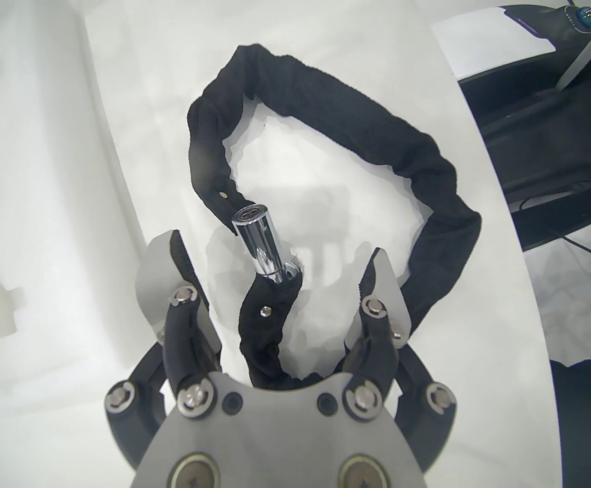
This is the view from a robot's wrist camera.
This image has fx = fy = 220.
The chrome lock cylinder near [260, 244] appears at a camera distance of 11.3 centimeters.
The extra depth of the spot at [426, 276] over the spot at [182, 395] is 6.8 centimeters.
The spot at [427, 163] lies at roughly 12.0 centimeters from the camera.
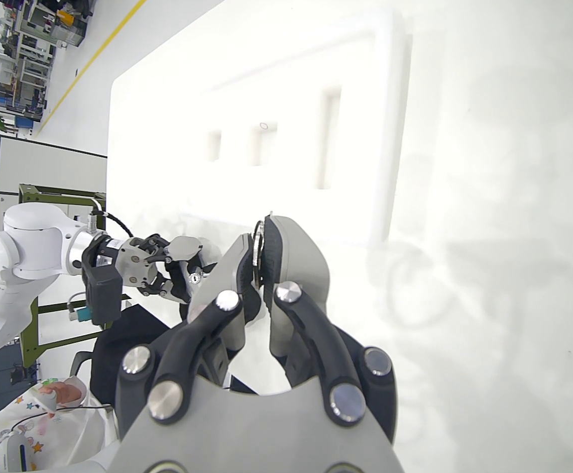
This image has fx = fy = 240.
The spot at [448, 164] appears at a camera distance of 20.7 centimeters.
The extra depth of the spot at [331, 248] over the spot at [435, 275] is 5.7 centimeters.
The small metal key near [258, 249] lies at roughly 11.8 centimeters from the camera.
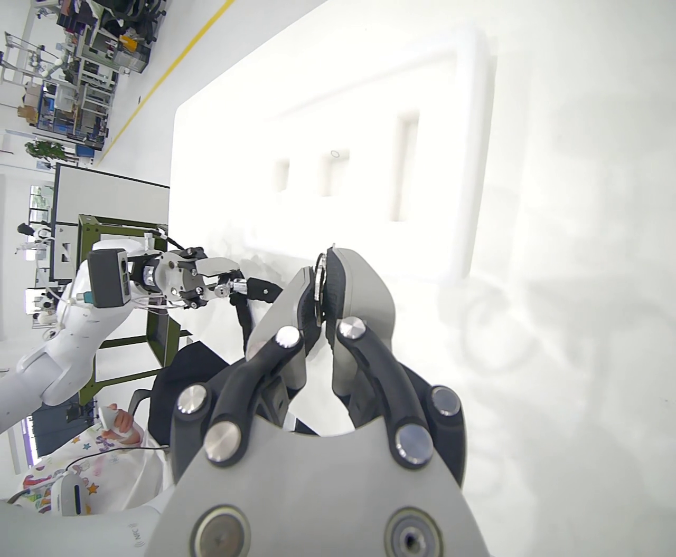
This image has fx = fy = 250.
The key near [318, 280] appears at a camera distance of 12.2 centimeters.
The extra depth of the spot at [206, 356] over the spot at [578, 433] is 54.0 centimeters.
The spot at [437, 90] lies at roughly 19.5 centimeters from the camera.
